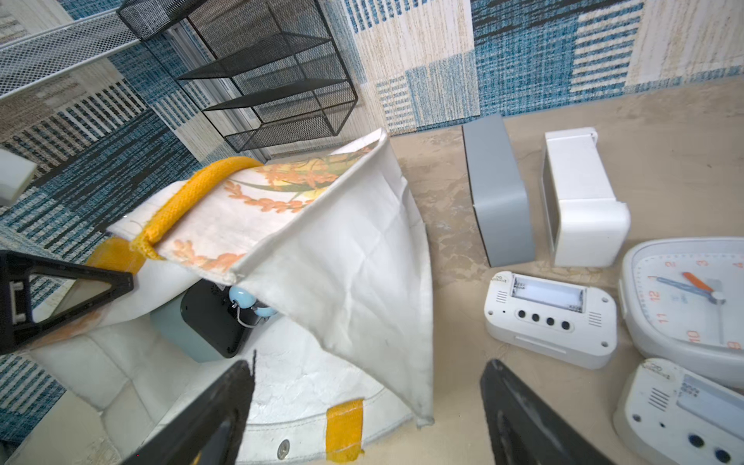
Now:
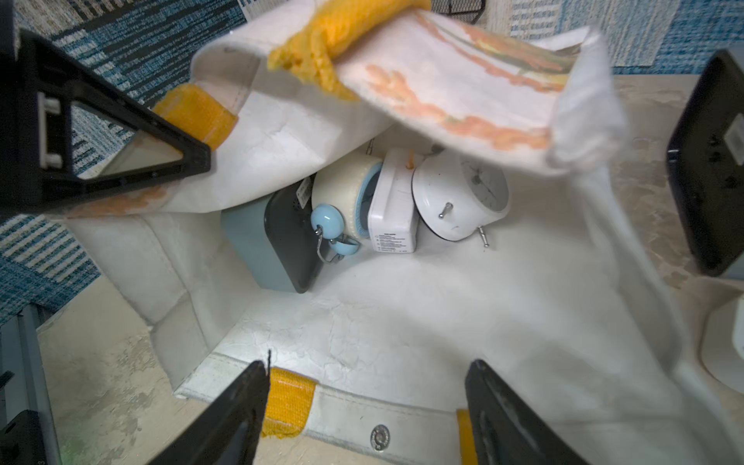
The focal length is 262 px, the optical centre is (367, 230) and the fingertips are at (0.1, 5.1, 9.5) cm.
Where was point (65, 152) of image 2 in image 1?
[27, 310]
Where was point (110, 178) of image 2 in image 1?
[58, 317]
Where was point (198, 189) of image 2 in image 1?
[125, 304]
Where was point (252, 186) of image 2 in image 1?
[166, 292]
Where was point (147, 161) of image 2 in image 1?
[84, 297]
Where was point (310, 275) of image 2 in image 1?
[239, 340]
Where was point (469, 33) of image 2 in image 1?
[268, 178]
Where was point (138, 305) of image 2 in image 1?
[88, 398]
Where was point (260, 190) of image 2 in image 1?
[173, 293]
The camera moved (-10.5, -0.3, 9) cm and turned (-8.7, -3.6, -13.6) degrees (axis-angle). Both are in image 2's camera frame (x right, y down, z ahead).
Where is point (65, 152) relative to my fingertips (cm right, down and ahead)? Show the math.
Same point in image 1: (27, 310)
Lens distortion: small, but non-square pixels can throw off triangulation
Depth by eye ≈ 11.0 cm
Right of the camera ≈ -12.8 cm
Down from the camera ≈ -3.0 cm
From the fingertips = (right, down, depth) - fingertips = (-12.8, -3.0, 11.0) - (0.1, 5.1, 9.5) = (-12.9, -8.1, 1.5) cm
Is that point where the fingertips would close? no
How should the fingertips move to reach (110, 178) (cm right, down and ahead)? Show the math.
Same point in image 1: (58, 317)
Lens distortion: small, but non-square pixels can throw off triangulation
Depth by eye ≈ 12.4 cm
Right of the camera ≈ -12.2 cm
Down from the camera ≈ -2.3 cm
From the fingertips = (right, down, depth) - fingertips = (-12.2, -2.3, 12.4) - (0.1, 5.1, 9.5) = (-12.3, -7.4, 2.9) cm
Is that point where the fingertips would close? no
